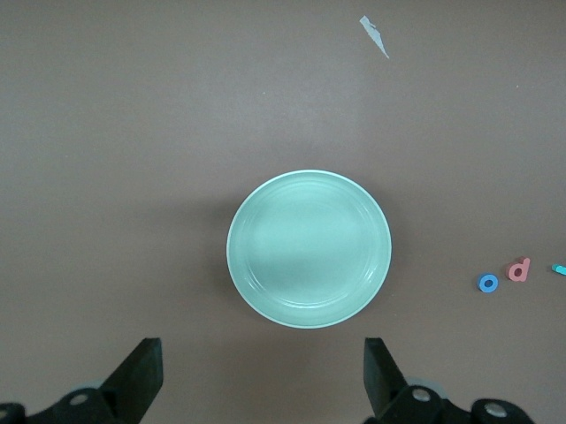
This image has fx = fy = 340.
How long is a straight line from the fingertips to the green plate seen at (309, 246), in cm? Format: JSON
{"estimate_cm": 27.3}

